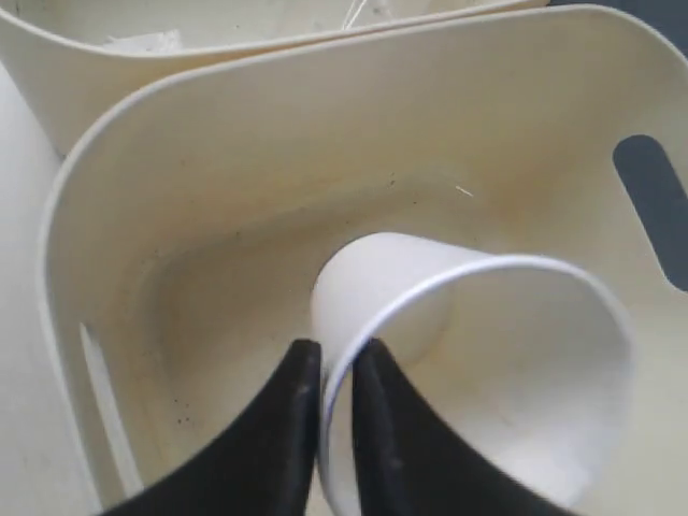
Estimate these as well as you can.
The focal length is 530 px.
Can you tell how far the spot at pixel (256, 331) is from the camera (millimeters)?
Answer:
I'd estimate 268 mm.
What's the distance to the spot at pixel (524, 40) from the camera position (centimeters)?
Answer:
Depth: 19.7 cm.
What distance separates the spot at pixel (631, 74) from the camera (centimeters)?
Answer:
Around 22.1 cm.
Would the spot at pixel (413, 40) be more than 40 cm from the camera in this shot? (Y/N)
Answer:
N.
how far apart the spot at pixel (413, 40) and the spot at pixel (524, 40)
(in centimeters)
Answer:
5.2 cm
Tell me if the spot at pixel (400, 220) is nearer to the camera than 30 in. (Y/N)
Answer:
Y.
